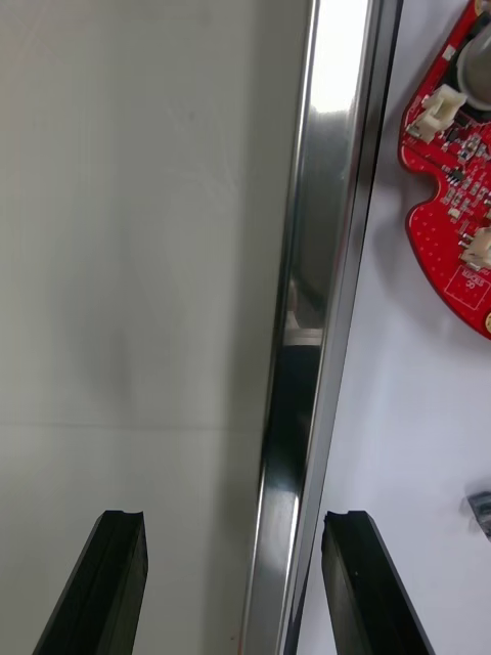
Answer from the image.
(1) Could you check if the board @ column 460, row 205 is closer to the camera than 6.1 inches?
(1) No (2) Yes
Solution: (2)
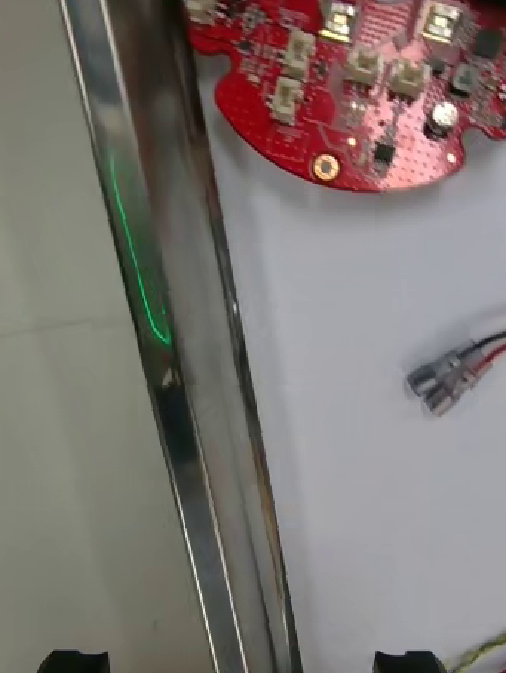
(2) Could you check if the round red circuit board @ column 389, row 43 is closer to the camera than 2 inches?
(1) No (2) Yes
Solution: (1)
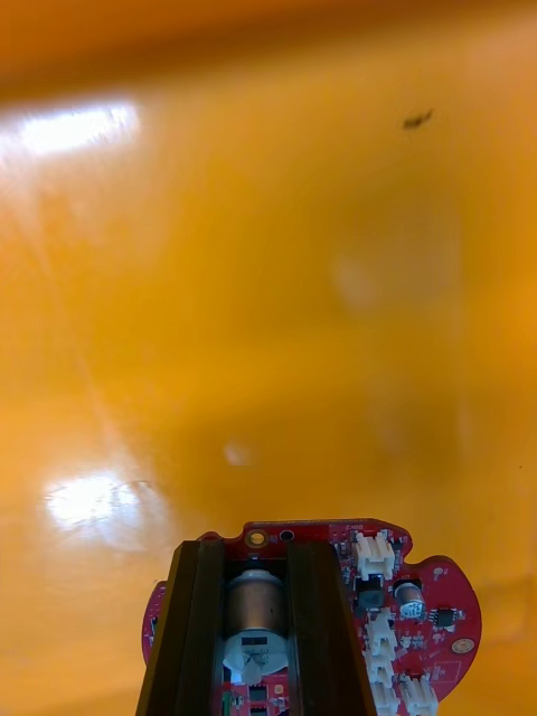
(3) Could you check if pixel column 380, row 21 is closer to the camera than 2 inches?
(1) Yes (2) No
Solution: (2)
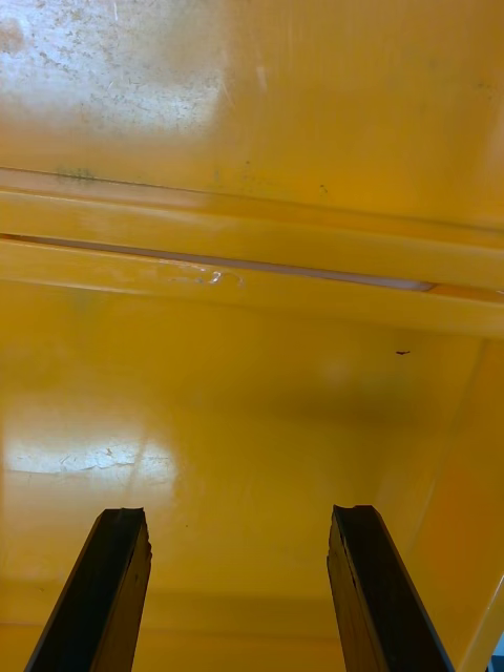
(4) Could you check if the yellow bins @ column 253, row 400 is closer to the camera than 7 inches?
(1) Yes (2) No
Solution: (2)
